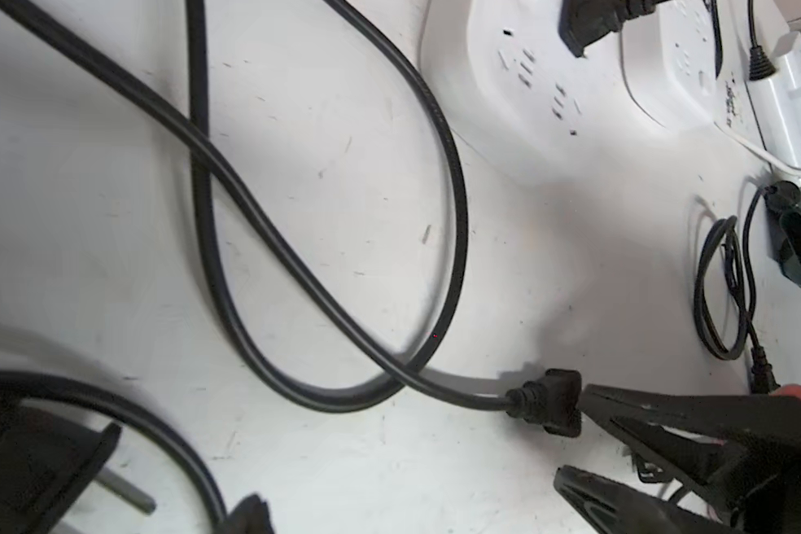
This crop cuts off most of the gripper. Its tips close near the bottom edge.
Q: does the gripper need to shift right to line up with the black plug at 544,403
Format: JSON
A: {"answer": true}
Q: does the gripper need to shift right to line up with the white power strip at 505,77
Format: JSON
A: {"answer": true}
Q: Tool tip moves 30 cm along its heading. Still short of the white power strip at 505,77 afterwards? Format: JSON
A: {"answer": false}
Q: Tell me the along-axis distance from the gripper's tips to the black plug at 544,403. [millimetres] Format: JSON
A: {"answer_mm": 108}
